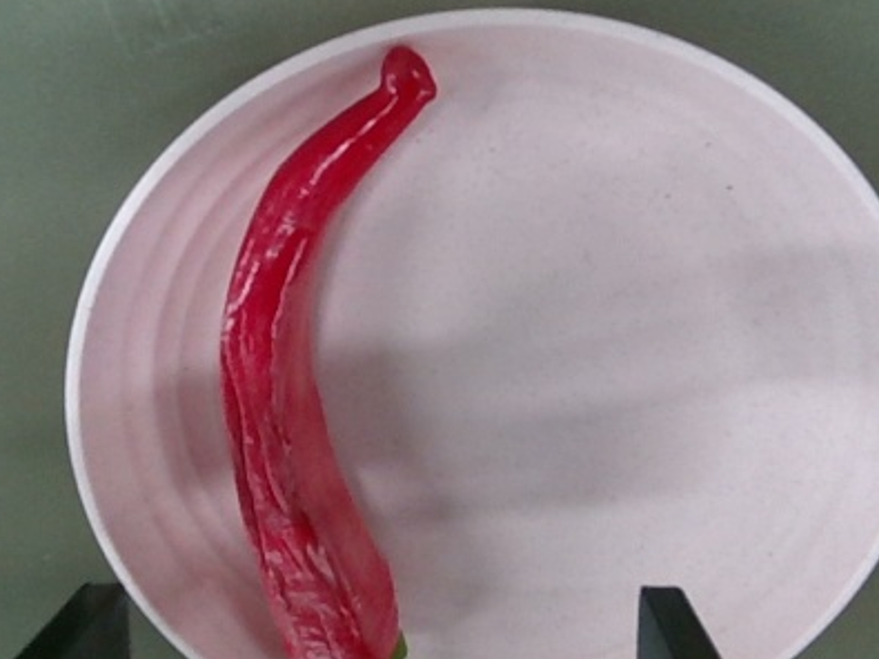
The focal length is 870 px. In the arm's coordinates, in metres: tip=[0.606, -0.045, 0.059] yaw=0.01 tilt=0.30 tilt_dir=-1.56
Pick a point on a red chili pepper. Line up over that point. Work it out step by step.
Red chili pepper: at (328, 579)
Going straight down, the gripper lands at: (399, 432)
Gap right in the image ~ -0.016 m
Gap up in the image ~ -0.023 m
Image right, in the arm's axes = (cos(yaw), sin(yaw)) = (cos(0.01), sin(0.01)) = (1.000, 0.010)
Image up, in the arm's axes = (-sin(yaw), cos(yaw)) = (-0.010, 1.000)
Move = gap right * image right + gap up * image up = -0.016 * (1.000, 0.010) + (-0.023) * (-0.010, 1.000) = (-0.016, -0.023) m
New position = tip + move = (0.606, -0.045) + (-0.016, -0.023) = (0.590, -0.068) m
Distance to move = sqrt((-0.016)**2 + (-0.023)**2) = 0.028 m
Lined up before the move (within 0.02 m)? 0.028 >= 0.02, so no
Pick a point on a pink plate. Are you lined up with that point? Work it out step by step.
Pink plate: at (624, 335)
Going straight down, the gripper lands at: (399, 432)
Gap right in the image ~ 0.056 m
Gap up in the image ~ 0.026 m
Image right, in the arm's axes = (cos(yaw), sin(yaw)) = (cos(0.01), sin(0.01)) = (1.000, 0.010)
Image up, in the arm's axes = (-sin(yaw), cos(yaw)) = (-0.010, 1.000)
Move = gap right * image right + gap up * image up = 0.056 * (1.000, 0.010) + 0.026 * (-0.010, 1.000) = (0.056, 0.027) m
New position = tip + move = (0.606, -0.045) + (0.056, 0.027) = (0.662, -0.018) m
Distance to move = sqrt(0.056**2 + 0.027**2) = 0.062 m
Lined up (within 0.02 m)? 0.062 >= 0.02, so no
